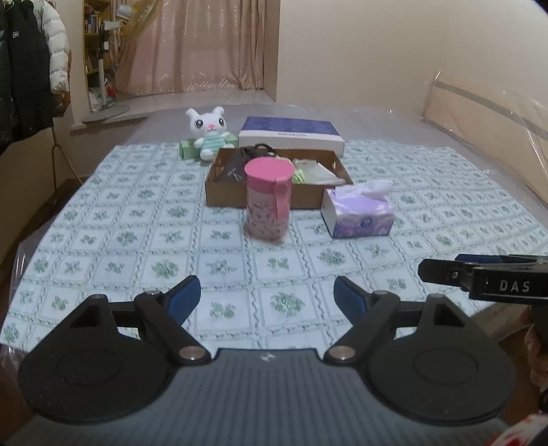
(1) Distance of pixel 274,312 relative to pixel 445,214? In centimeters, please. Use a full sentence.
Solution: The actual distance between pixel 445,214 and pixel 274,312 is close to 54.7 cm.
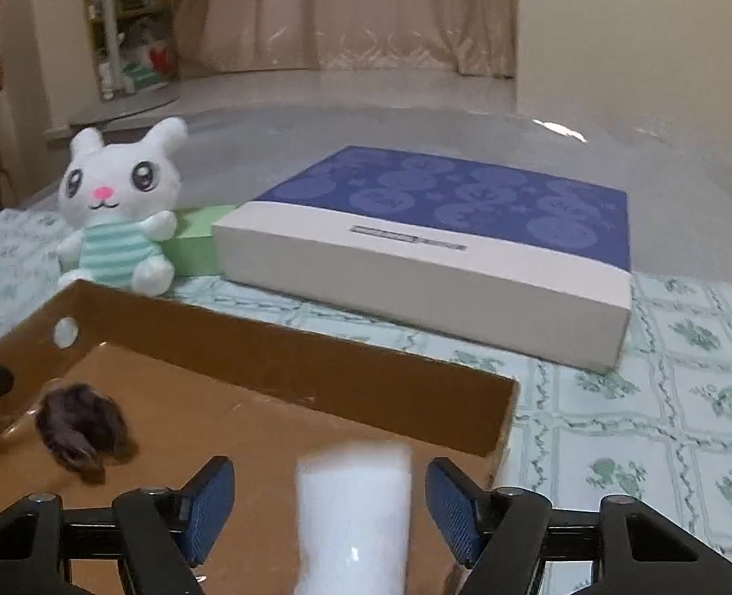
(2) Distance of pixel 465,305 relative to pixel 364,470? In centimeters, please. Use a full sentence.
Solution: The actual distance between pixel 364,470 and pixel 465,305 is close to 16.1 cm.
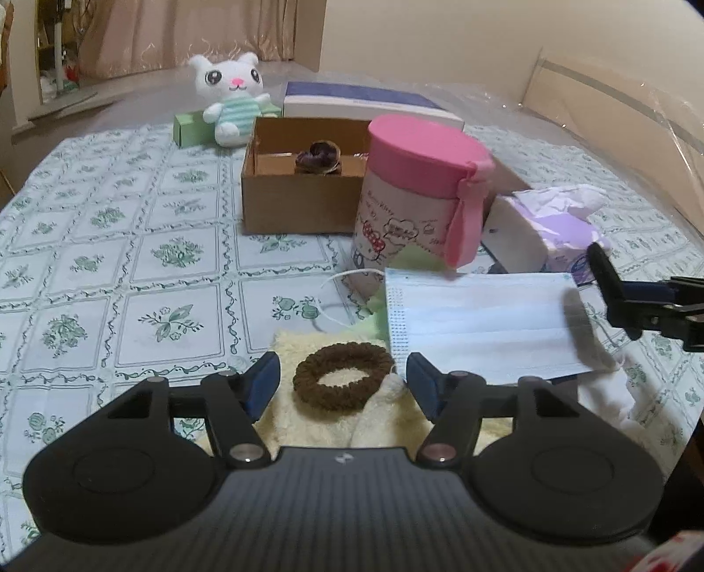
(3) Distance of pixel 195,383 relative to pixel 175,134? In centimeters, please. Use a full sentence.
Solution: The actual distance between pixel 175,134 and pixel 195,383 is close to 48.0 cm.
